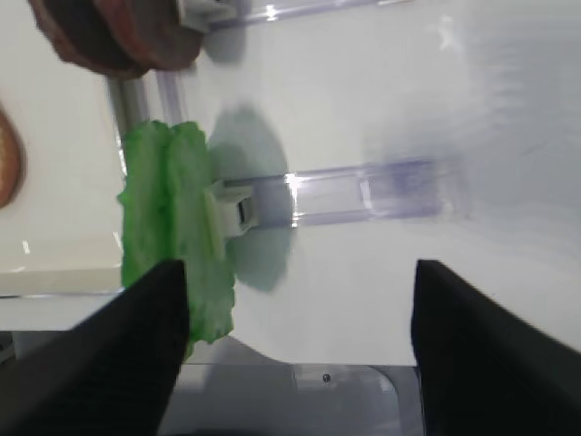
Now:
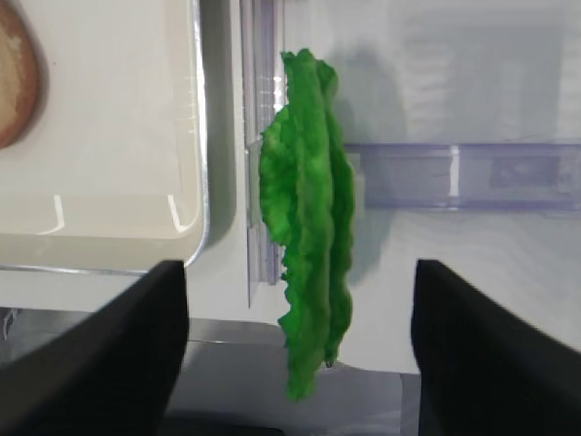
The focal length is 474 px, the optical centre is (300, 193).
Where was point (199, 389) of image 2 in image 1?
[215, 409]
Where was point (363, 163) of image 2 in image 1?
[256, 193]
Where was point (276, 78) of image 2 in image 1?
hidden
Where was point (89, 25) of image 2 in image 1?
[49, 113]
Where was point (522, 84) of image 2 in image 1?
[366, 118]
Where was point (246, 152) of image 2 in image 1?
hidden
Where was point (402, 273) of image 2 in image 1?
[304, 280]
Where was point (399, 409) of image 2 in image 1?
[397, 418]
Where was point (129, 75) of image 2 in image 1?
[80, 145]
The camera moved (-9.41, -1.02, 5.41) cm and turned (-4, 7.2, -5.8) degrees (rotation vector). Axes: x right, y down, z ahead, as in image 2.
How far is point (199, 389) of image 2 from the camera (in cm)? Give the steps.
Same point in image 1: (215, 409)
Lens distortion: small
With the camera's turn undone = (215, 409) rotated by (4, -7.2, 5.8) degrees = (135, 364)
Parallax in x = 135 - 199 = -64 px
Pixels from centre = 135 - 300 = -165 px
Depth = (focal length * move right - pixels from centre * move ahead) / parallax = (474 * (-9.41) - (-165) * 5.41) / (-64) = (-4460.34 - (-892.65)) / (-64) = -3567.69 / (-64) = 55.7 cm
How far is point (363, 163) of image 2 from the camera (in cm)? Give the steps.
Same point in image 1: (256, 193)
Lens distortion: small
With the camera's turn undone = (256, 193) rotated by (4, -7.2, 5.8) degrees = (197, 152)
Parallax in x = 197 - 363 = -166 px
Pixels from centre = 197 - 300 = -103 px
Depth = (focal length * move right - pixels from centre * move ahead) / parallax = (474 * (-9.41) - (-103) * 5.41) / (-166) = (-4460.34 - (-557.23)) / (-166) = -3903.11 / (-166) = 23.5 cm
